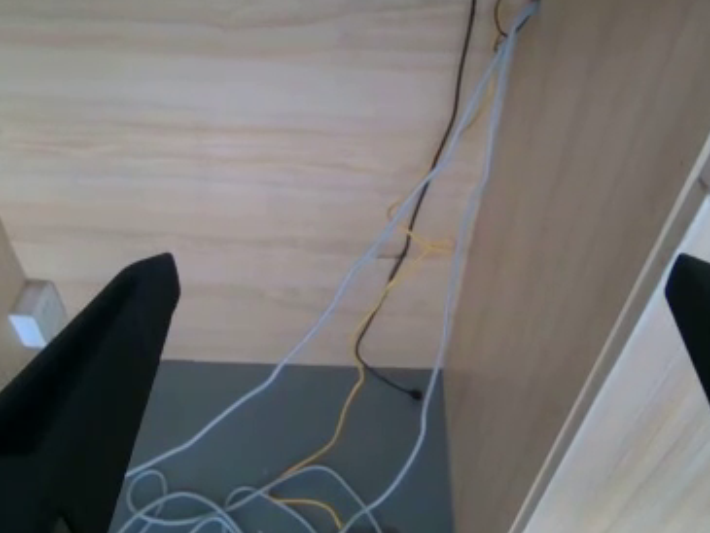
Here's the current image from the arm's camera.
### The spot at pixel x=409, y=67 to the spot at pixel x=213, y=224, how far (cm)? Digits only.
39.1

### What's the camera's distance to the spot at pixel x=78, y=224 (cm)? Digits only.
105.0

### Give the depth of the spot at pixel x=409, y=67 relative to the camera. Use cm. Digits only.
84.6

### How far does the spot at pixel x=642, y=170 lie from the point of view of this shot (cm)? Digits only.
44.0

### Find the distance between the spot at pixel x=213, y=224 and the camera. Use cm. Digits only.
103.5

